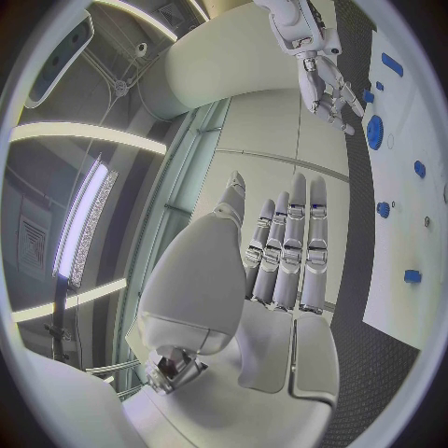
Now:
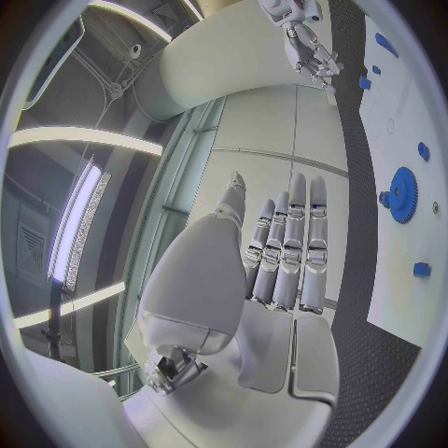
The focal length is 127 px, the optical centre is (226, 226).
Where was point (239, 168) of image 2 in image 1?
[240, 168]
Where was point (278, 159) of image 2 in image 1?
[281, 162]
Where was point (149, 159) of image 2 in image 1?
[153, 157]
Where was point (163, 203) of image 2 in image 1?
[166, 202]
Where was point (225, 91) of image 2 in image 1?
[229, 93]
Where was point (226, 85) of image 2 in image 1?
[231, 87]
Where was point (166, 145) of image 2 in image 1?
[170, 144]
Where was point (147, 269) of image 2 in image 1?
[149, 266]
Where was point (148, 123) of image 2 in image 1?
[153, 122]
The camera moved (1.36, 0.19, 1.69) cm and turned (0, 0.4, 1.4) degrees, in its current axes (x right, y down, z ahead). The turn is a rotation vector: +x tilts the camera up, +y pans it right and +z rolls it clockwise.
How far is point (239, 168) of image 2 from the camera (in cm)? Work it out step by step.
Match in image 1: (240, 168)
Lens distortion: too large to triangulate
Depth by eye: about 110.9 cm
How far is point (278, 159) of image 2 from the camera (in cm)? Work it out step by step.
Match in image 1: (281, 162)
Lens distortion: too large to triangulate
Depth by eye: about 98.0 cm
